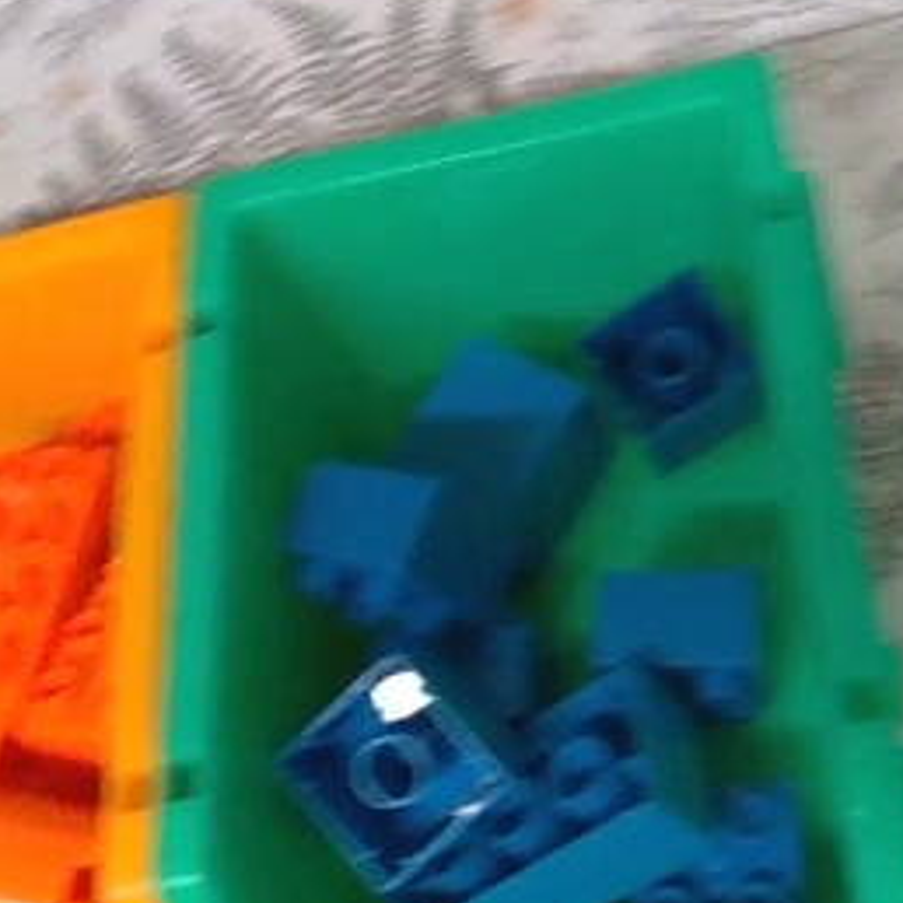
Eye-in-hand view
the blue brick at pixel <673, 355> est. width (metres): 0.030
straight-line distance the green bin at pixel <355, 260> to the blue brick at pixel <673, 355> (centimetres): 7.2
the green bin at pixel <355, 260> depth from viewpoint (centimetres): 29.0
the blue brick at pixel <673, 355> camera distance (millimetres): 300
